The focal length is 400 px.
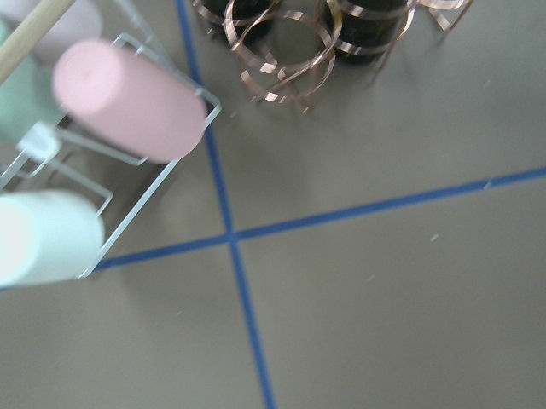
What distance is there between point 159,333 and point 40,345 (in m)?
0.120

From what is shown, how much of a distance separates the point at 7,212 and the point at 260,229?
220 mm

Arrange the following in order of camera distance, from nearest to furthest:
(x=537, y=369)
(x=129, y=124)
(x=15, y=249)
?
(x=15, y=249) → (x=129, y=124) → (x=537, y=369)

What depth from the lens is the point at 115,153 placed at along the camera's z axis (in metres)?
0.412

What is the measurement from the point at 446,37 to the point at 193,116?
0.284 meters

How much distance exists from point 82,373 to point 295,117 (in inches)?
13.21

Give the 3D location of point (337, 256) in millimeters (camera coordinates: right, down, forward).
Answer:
(64, 50, 397)

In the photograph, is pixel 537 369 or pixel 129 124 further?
pixel 537 369

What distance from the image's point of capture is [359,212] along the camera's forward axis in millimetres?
401

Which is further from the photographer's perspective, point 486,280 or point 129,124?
point 486,280

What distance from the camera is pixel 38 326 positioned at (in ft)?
1.305

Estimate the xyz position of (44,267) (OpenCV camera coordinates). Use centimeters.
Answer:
(-15.1, 4.0, 26.1)

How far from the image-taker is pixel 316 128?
16.19 inches

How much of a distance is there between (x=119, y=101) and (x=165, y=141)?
57 millimetres

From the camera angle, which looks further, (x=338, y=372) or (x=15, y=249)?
(x=338, y=372)

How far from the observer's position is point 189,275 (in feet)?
1.309

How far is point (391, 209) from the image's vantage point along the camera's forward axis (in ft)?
1.313

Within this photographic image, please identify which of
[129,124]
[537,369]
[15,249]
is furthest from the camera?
[537,369]

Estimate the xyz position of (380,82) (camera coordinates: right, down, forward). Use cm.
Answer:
(11.1, -13.0, 41.4)

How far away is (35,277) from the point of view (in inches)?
10.33

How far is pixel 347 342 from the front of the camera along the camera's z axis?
38.8 centimetres

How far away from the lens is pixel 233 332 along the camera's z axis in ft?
1.286

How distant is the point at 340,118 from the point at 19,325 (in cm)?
38.9
